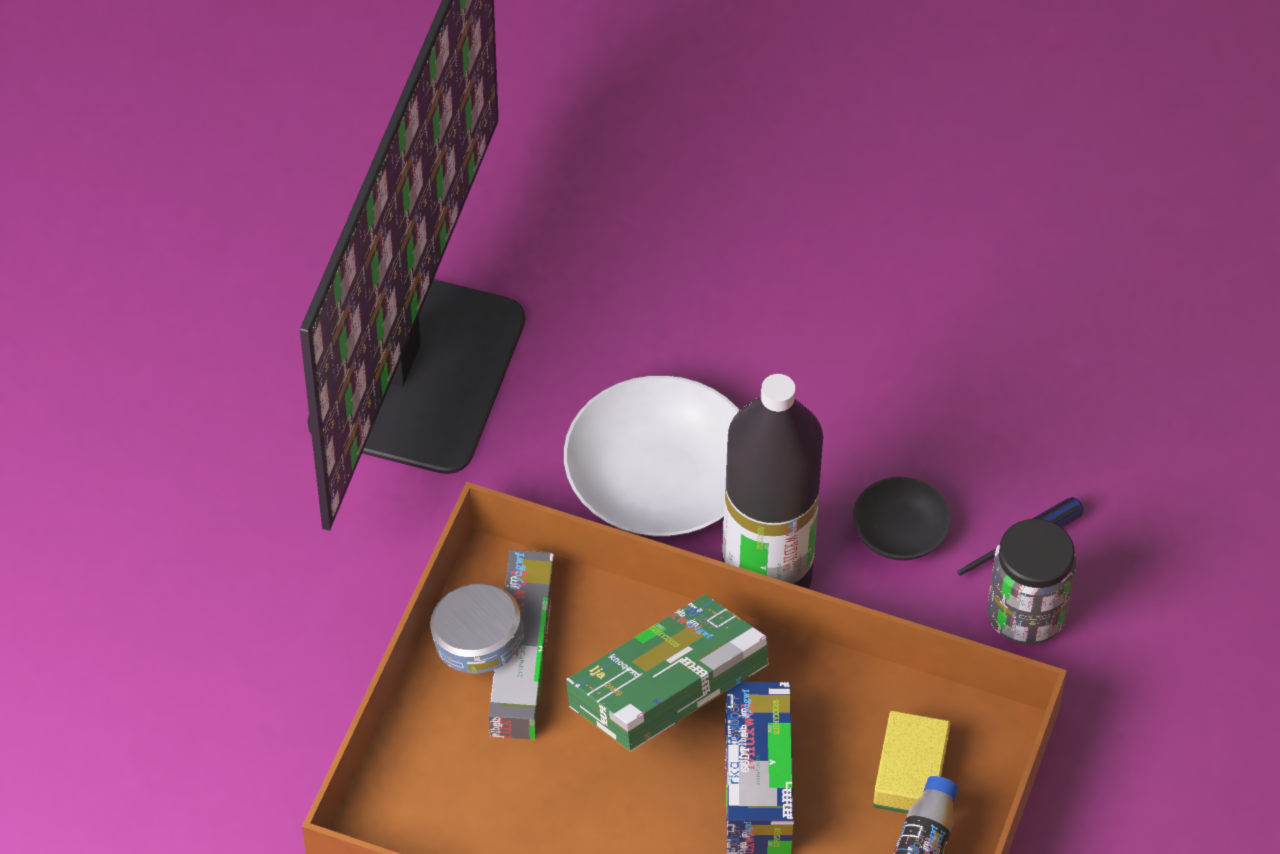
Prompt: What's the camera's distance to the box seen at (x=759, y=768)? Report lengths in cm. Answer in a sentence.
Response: I'd say 353 cm.

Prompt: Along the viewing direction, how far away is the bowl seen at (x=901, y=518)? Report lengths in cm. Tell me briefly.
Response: Close to 377 cm.

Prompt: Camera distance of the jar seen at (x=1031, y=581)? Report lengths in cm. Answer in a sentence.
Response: I'd say 360 cm.

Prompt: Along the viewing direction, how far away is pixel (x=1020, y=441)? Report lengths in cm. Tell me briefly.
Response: Maybe 382 cm.

